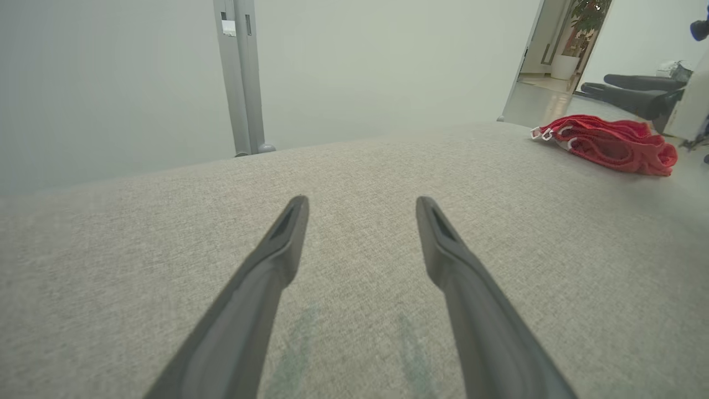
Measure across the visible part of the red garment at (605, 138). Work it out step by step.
Real size ≈ 5.8 cm
Opposite edges: (602, 164), (607, 122)
Size in the image = √((607 - 602)² + (164 - 122)²) = 42 px
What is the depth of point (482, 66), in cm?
90.7
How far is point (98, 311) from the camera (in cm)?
12.3
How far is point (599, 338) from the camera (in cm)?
13.7
